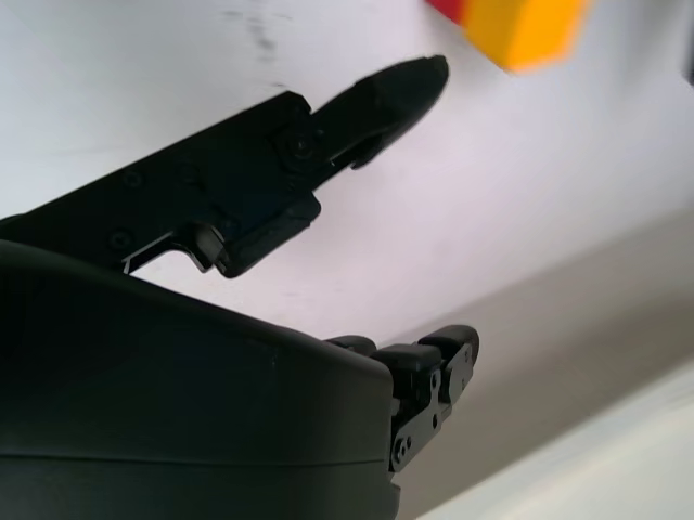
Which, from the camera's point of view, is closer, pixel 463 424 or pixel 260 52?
pixel 260 52

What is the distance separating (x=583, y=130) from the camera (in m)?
0.522

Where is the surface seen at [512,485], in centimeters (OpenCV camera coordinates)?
(25.0, 36.1, 67.7)

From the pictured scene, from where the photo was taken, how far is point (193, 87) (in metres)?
0.284

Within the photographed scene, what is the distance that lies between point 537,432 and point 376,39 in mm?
768

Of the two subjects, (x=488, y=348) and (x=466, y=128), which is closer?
(x=466, y=128)

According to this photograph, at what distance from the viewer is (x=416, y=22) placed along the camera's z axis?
1.045 feet

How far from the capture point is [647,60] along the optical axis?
1.533 feet

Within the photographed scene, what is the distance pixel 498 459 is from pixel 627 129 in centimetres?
58.5

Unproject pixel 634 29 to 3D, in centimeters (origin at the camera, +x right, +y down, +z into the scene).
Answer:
(27.8, -23.1, 42.1)

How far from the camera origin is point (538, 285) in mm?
831

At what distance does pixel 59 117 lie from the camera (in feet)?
0.861

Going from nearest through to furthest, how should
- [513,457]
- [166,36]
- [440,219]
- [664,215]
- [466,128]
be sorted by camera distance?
[166,36] → [466,128] → [440,219] → [513,457] → [664,215]

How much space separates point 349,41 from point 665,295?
99.8 centimetres

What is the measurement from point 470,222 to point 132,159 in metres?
0.413

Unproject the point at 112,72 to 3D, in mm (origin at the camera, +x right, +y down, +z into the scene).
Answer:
(-148, -115, 257)

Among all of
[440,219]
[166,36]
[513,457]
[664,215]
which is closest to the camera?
[166,36]

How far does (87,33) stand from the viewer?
0.238m

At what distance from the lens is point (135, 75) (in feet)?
0.864

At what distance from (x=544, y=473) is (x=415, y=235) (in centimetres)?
46.7

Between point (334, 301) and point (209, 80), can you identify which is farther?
point (334, 301)

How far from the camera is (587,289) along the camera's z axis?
0.877 metres

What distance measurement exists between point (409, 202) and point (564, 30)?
24.8 cm
